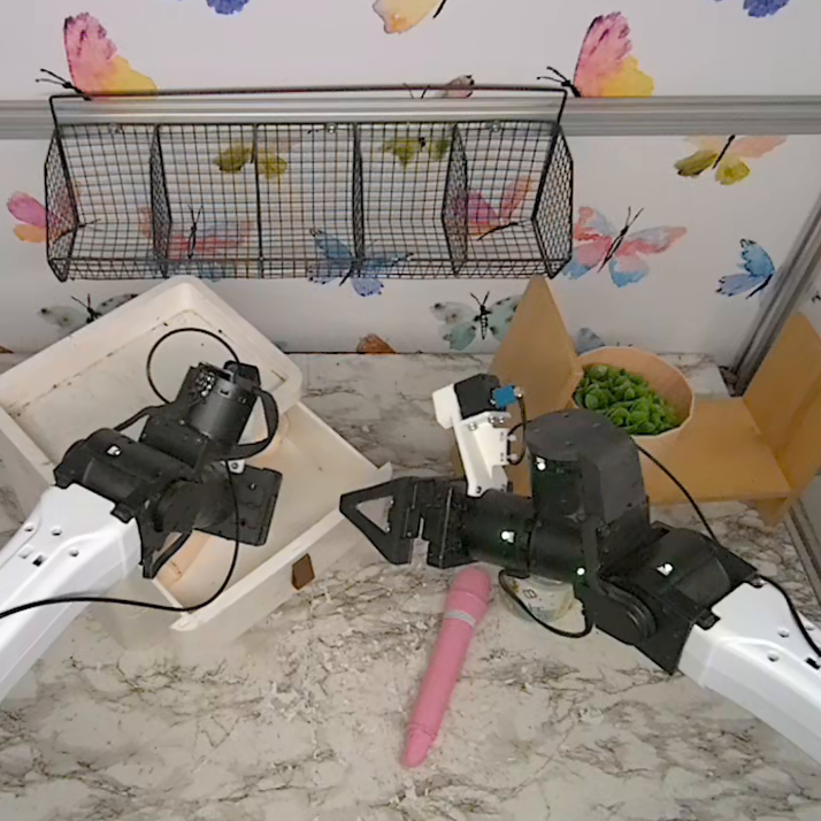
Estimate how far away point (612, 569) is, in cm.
58.2
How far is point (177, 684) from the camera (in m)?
0.939
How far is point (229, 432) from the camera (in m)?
0.635
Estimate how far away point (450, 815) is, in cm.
85.2
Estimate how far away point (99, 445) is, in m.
0.572
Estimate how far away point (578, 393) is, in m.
0.930
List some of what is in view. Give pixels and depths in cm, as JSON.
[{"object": "pink toy microphone", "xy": [472, 588], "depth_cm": 96.2}, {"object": "wooden shelf stand", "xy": [739, 439], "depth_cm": 106.5}, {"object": "peach pot green plant", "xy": [639, 386], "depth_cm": 94.1}]
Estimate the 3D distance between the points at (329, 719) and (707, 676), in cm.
46.4
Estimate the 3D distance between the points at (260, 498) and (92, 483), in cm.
19.7
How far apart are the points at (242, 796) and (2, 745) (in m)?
0.255
